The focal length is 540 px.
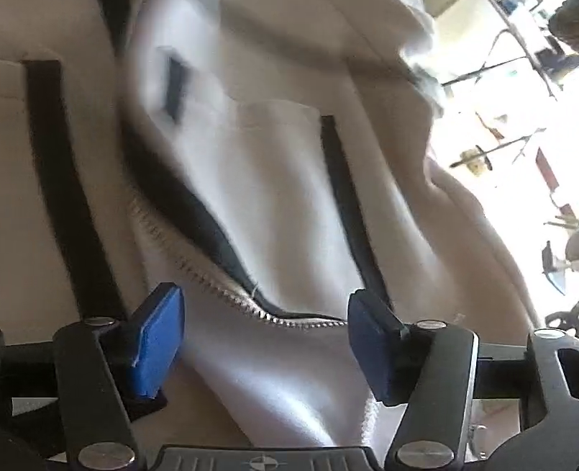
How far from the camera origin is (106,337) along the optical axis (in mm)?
101

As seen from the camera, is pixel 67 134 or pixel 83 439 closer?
pixel 83 439

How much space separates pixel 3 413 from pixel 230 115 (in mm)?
167

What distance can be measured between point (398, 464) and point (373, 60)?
24.3cm

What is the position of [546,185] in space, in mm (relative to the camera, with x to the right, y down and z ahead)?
(1255, -218, 2433)

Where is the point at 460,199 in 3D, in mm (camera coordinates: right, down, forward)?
(92, -18, 280)

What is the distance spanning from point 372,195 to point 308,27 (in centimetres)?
9.5

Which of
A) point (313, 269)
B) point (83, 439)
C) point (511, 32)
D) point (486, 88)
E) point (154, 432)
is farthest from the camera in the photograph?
point (486, 88)

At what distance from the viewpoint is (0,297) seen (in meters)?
0.128

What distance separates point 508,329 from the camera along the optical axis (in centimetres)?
26.6

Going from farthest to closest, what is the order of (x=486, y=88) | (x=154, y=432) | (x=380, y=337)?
1. (x=486, y=88)
2. (x=154, y=432)
3. (x=380, y=337)

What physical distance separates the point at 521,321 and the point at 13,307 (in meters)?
0.241

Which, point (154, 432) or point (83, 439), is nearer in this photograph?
point (83, 439)

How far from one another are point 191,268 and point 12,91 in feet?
0.267

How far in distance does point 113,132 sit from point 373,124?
0.473 feet

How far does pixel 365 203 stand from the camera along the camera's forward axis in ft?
0.846

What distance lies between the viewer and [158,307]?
119 millimetres

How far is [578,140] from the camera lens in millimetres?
2327

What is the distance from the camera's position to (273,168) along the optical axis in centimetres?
22.5

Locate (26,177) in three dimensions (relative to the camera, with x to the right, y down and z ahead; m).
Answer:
(-0.078, -0.016, 0.148)

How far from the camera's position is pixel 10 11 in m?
0.164

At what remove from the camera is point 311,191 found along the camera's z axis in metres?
0.234

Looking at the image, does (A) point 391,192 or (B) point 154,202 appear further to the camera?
(A) point 391,192
